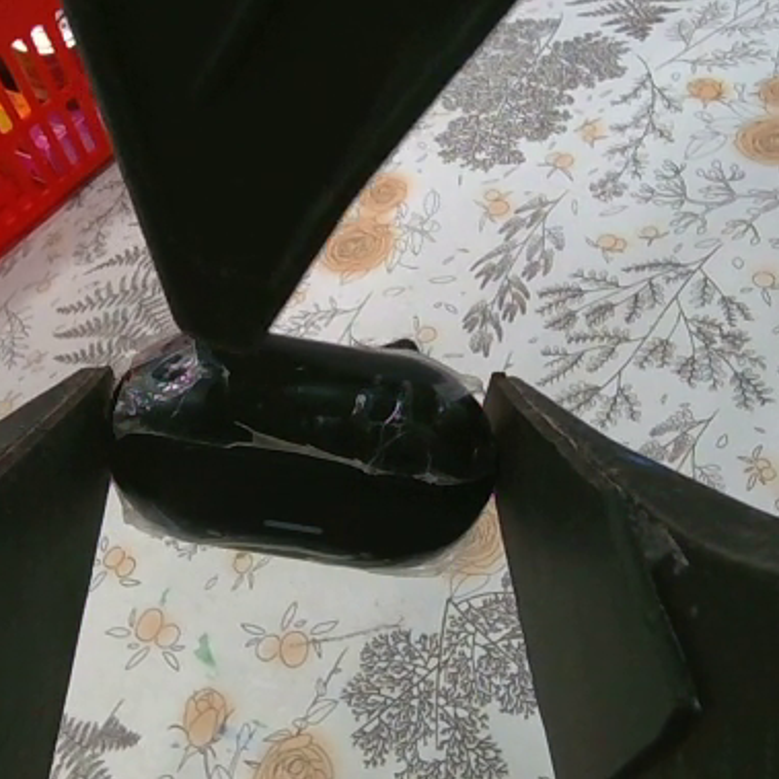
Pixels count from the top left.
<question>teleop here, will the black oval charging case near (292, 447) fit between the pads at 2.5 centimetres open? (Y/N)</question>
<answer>N</answer>
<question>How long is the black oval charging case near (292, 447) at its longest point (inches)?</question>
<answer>about 2.4 inches</answer>
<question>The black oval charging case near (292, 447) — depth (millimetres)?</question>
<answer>about 126 millimetres</answer>
